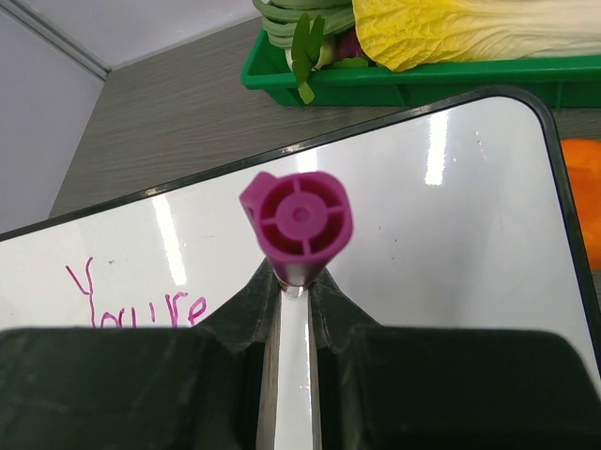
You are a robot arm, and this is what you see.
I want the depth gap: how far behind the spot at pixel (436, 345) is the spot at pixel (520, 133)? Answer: Roughly 5 inches farther from the camera.
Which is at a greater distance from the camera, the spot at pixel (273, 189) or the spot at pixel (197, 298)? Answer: The farther one is the spot at pixel (197, 298).
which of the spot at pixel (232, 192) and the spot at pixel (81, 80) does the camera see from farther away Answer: The spot at pixel (81, 80) is the farther one.
